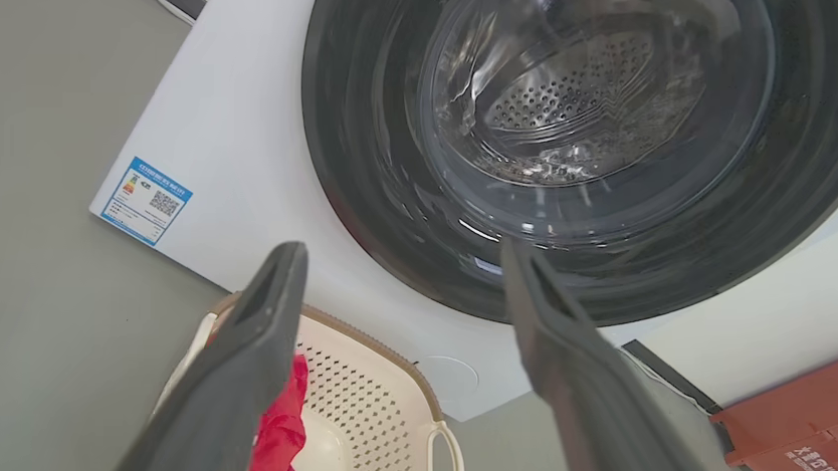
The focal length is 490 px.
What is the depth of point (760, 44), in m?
0.39
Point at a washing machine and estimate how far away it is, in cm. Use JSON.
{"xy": [624, 49], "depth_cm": 43.7}
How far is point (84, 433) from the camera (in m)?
0.45
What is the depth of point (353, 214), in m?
0.49
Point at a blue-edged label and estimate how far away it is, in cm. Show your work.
Location: (151, 198)
Endpoints: (117, 186), (173, 220)
Size in the image = √((173 - 117)² + (220 - 186)²) = 66 px
Real size ≈ 6.8 cm
Distance = focal length · real size / size in the image = 490 · 6.8 / 66 = 50.5 cm
